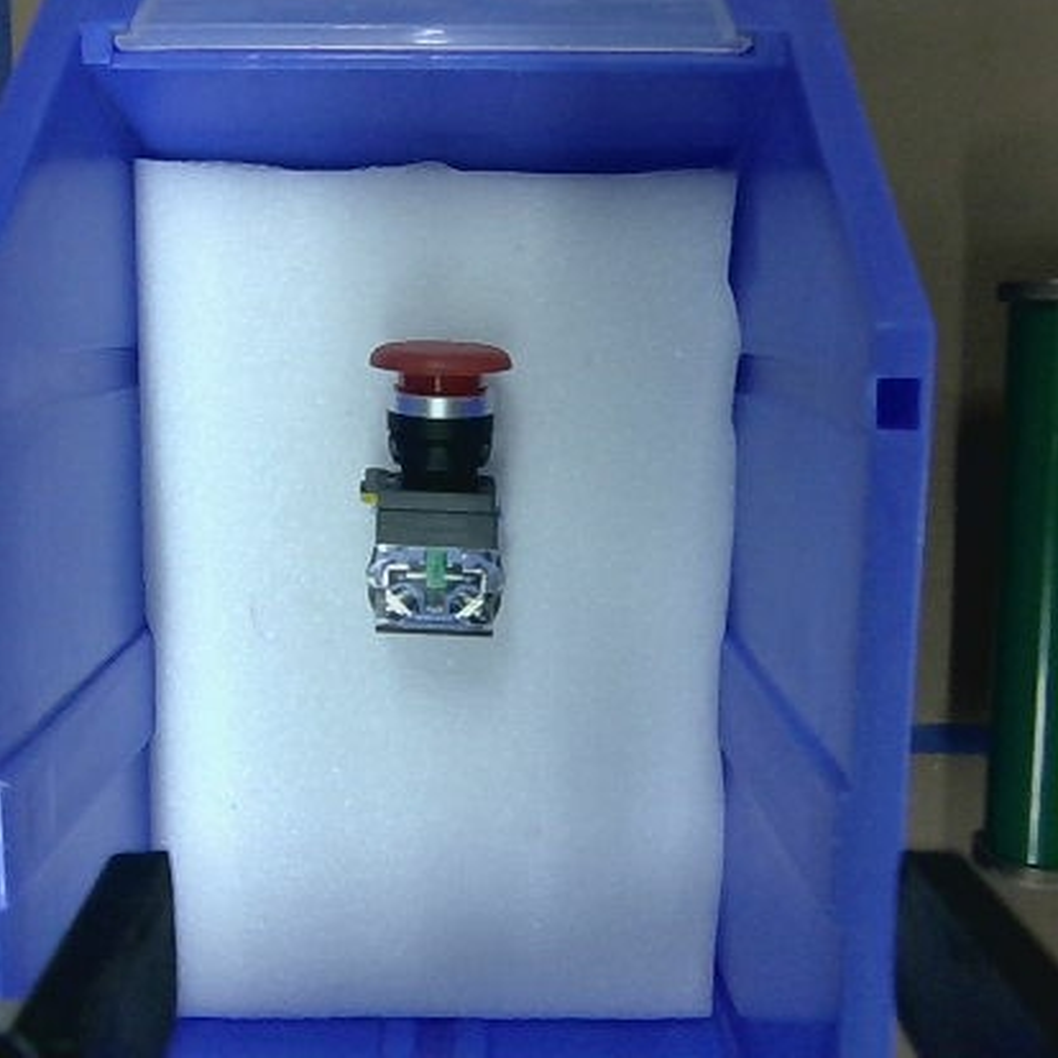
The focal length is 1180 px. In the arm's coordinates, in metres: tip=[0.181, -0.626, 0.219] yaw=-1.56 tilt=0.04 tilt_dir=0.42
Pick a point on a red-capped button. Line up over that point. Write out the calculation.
Red-capped button: at (433, 369)
Going straight down, the gripper lands at: (512, 596)
Gap right in the picture: about -0.020 m
Gap up in the picture: about 0.067 m
Picture right, in the arm's axes = (cos(yaw), sin(yaw)) = (cos(-1.56), sin(-1.56)) = (0.011, -1.000)
Picture up, in the arm's axes = (-sin(yaw), cos(yaw)) = (1.000, 0.011)
Move = gap right * picture right + gap up * picture up = -0.020 * (0.011, -1.000) + 0.067 * (1.000, 0.011) = (0.067, 0.021) m
Goal = tip + move = (0.181, -0.626) + (0.067, 0.021) = (0.248, -0.605) m
Length of the move = sqrt(0.067^2 + 0.021^2) = 0.070 m
Already lined up (within 0.02 m)? 0.070 >= 0.02, so no
